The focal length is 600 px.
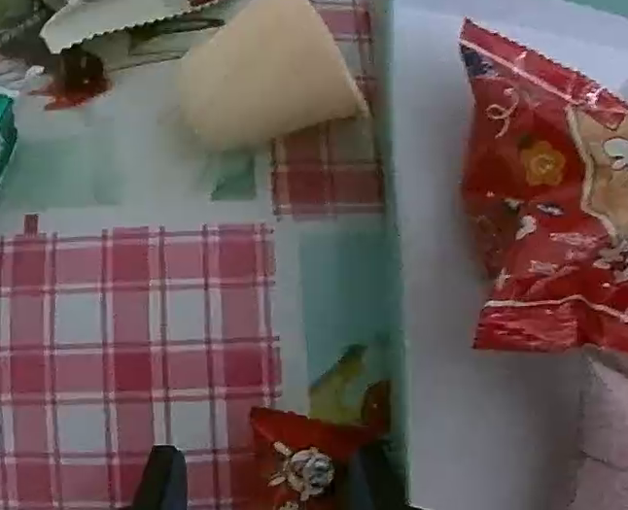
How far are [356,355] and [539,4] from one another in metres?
0.12

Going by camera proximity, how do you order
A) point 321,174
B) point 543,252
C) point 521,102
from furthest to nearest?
1. point 321,174
2. point 521,102
3. point 543,252

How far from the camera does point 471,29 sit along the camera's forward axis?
0.473ft

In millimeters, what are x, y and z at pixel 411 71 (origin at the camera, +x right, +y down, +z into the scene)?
(28, -51, 159)

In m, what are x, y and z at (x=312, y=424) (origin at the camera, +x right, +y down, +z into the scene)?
(0.000, 0.039, 0.136)

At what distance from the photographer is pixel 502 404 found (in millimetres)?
144

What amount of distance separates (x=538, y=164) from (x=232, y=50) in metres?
0.07

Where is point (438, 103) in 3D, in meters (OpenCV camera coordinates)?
(0.035, -0.042, 0.159)

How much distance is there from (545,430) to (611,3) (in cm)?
13.2

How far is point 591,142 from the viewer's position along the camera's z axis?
12.6cm

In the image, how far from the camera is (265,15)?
4.93 inches

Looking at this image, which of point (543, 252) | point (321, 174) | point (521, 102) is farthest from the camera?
point (321, 174)

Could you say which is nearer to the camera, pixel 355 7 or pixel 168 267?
pixel 168 267

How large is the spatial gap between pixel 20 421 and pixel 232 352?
0.06 meters

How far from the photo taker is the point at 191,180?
0.487 feet

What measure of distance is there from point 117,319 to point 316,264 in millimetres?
50

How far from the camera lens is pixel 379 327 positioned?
0.15 metres

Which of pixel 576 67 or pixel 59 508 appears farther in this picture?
pixel 576 67

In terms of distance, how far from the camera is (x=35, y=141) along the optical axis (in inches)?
5.68

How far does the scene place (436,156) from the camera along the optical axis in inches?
6.11

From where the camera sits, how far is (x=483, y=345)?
0.371 ft

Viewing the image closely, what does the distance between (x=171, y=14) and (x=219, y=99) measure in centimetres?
3.8

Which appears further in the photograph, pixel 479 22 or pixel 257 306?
pixel 479 22
